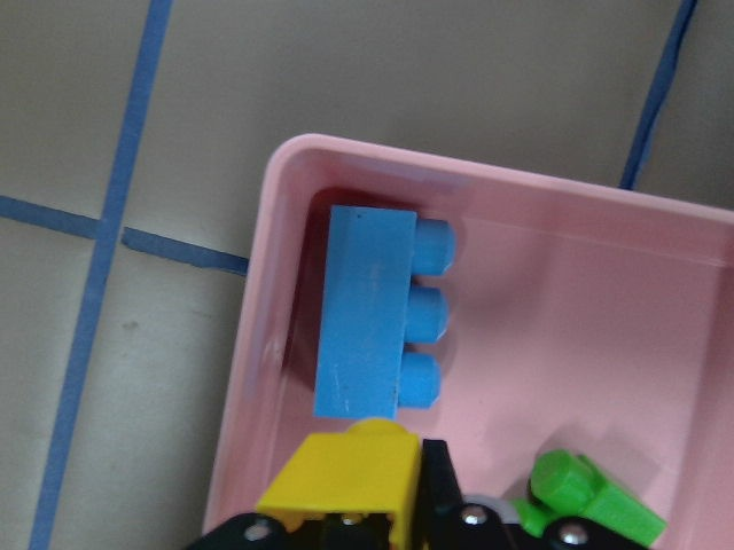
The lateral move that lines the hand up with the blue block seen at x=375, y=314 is 0.4 inches to the left.
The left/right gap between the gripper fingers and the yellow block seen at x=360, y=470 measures 0.6 inches to the left.
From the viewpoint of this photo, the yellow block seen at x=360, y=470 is 5.0 inches away.
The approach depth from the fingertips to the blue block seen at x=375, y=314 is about 3.1 inches.
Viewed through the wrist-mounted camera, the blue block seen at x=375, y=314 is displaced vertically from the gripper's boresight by 1.3 inches up.
